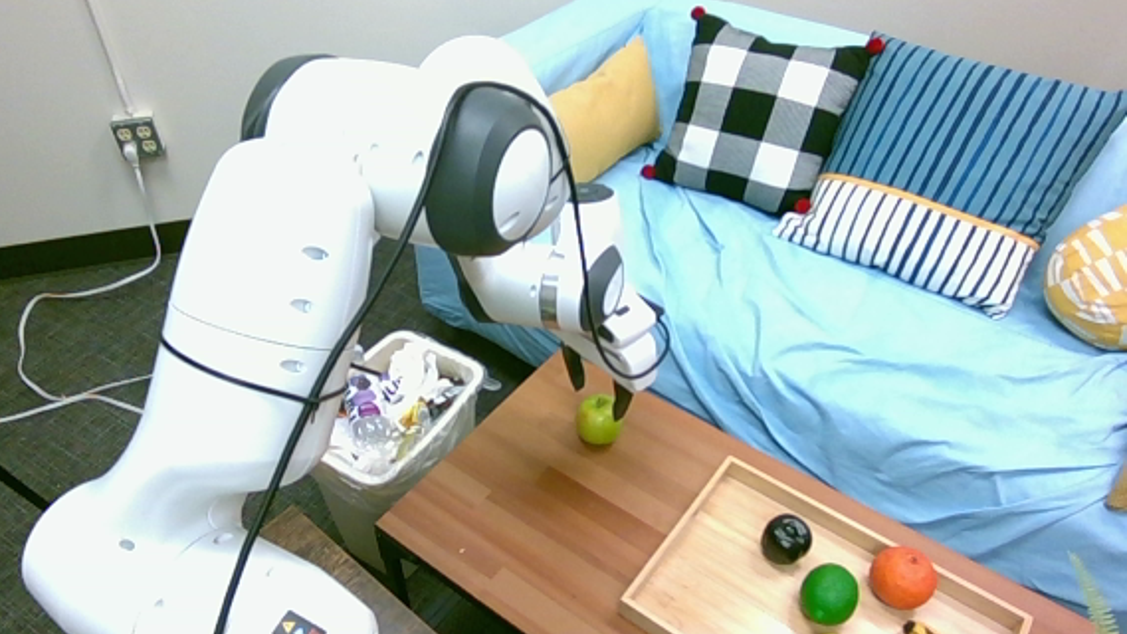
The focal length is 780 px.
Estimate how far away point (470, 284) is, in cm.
86.3
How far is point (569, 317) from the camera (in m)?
0.858
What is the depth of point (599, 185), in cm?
89.4
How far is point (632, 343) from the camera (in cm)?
95.9
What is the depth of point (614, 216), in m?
0.892
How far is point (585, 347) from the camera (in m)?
1.048
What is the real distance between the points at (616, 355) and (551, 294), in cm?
18.1
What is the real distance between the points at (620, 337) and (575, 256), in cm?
13.8
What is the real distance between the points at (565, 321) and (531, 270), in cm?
6.8
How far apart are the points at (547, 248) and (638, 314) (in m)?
0.157
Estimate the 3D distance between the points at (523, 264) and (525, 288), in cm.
2.7
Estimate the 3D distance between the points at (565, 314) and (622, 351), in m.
0.133
